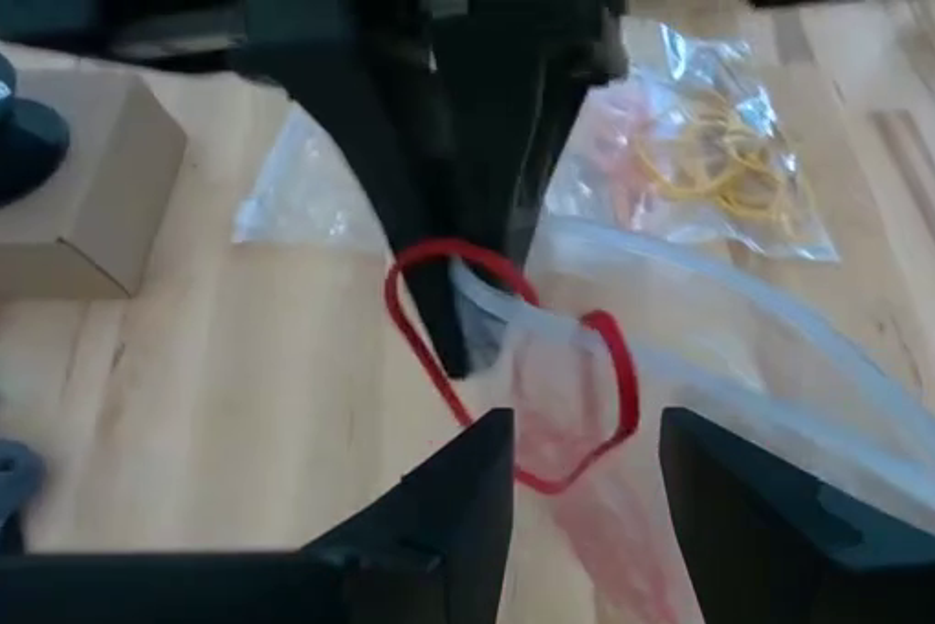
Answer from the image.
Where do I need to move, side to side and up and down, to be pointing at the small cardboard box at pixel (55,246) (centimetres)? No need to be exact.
left: 22 cm and up: 0 cm
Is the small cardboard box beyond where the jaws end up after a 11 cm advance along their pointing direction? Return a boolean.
true
